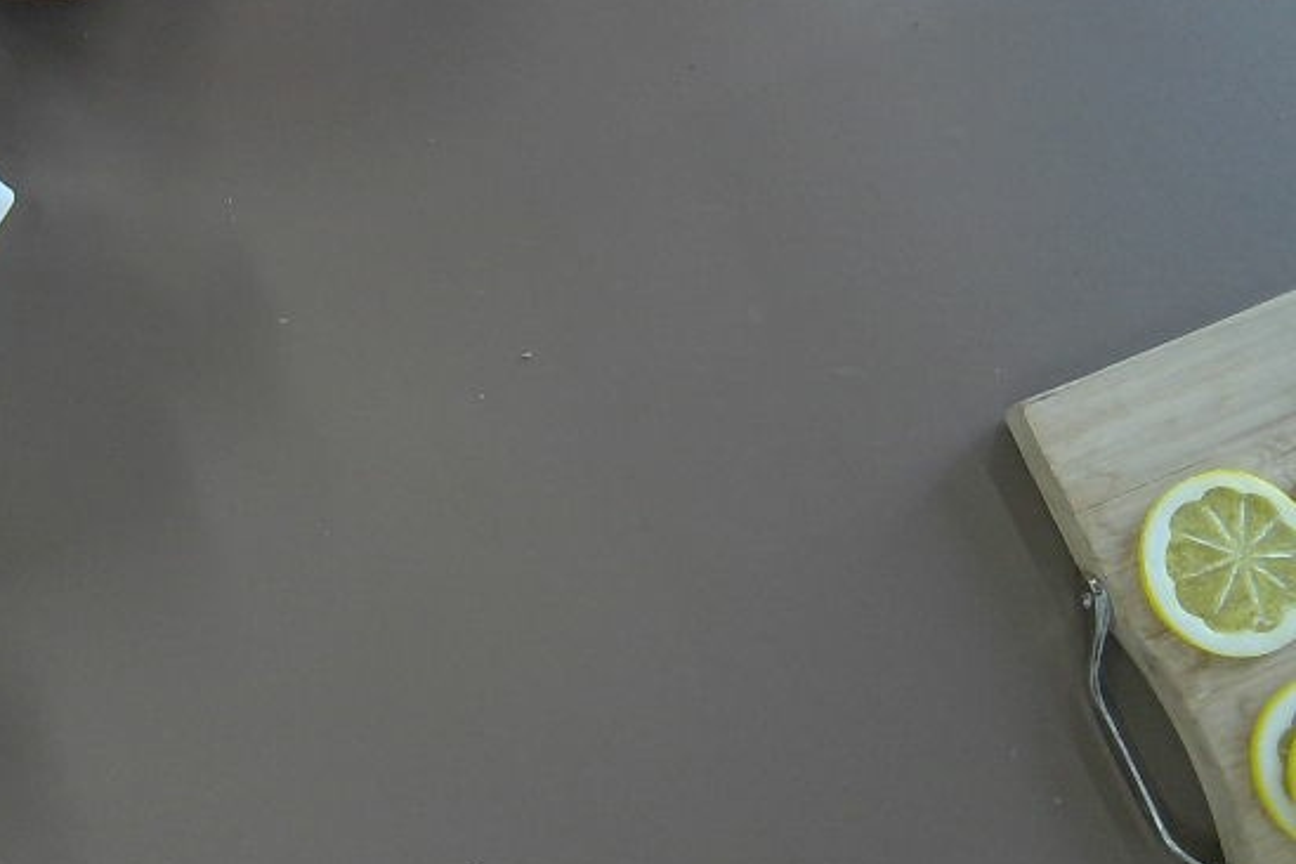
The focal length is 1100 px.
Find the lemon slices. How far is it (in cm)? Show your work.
Location: (1226, 560)
Endpoints: (1215, 470), (1215, 655)
Apparent span = 655 − 470 = 185 px
Real span ≈ 5.9 cm
Distance = focal length × real span ÷ apparent span = 1100 × 5.9 ÷ 185 = 35.1 cm
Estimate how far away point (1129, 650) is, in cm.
35.8
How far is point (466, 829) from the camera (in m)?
0.362
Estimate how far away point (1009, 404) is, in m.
0.386
